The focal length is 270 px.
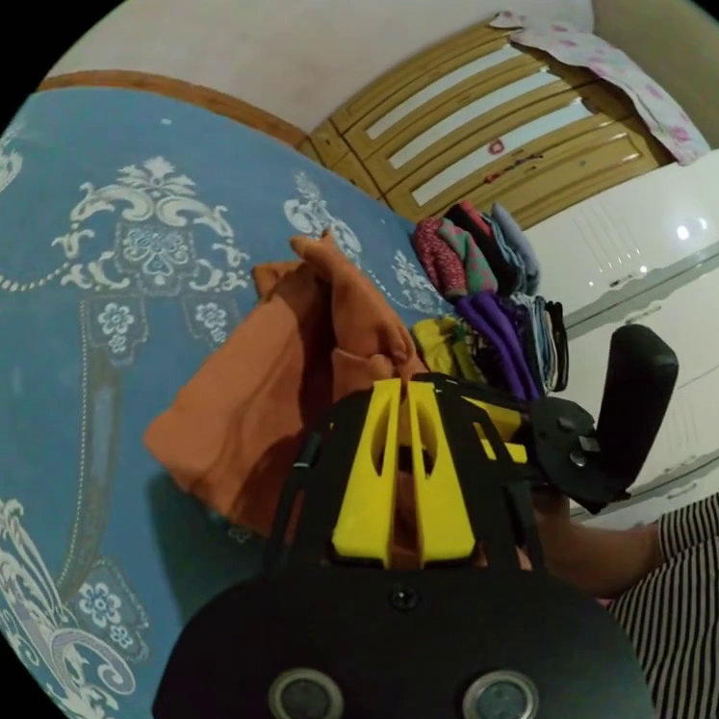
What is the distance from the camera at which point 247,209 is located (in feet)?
1.79

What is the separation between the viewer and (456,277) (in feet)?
4.19

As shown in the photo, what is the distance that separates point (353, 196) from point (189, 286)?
0.94m

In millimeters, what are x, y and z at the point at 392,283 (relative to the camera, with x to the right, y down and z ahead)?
(111, -273, 955)

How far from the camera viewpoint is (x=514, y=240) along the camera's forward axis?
1.22 meters

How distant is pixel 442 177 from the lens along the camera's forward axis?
2033 mm

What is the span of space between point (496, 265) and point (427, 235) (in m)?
0.39

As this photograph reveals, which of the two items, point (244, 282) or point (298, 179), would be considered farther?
point (298, 179)

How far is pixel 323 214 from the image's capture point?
0.80 meters

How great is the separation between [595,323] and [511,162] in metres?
1.46

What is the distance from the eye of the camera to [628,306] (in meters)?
1.28

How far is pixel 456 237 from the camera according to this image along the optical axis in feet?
4.14

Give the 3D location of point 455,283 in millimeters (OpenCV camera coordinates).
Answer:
(466, -388, 1278)

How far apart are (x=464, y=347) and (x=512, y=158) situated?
2107 millimetres

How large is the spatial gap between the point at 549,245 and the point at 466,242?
0.87 metres

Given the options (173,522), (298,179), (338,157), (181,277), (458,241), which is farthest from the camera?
(338,157)

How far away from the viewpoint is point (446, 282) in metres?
1.30

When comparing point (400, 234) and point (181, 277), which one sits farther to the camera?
point (400, 234)

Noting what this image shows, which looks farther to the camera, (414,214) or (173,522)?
(414,214)

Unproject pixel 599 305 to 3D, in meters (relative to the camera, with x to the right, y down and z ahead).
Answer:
(1.618, -0.433, 1.391)

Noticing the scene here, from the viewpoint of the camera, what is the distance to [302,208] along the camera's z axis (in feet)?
2.36

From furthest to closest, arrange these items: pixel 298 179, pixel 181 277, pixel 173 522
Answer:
1. pixel 298 179
2. pixel 181 277
3. pixel 173 522
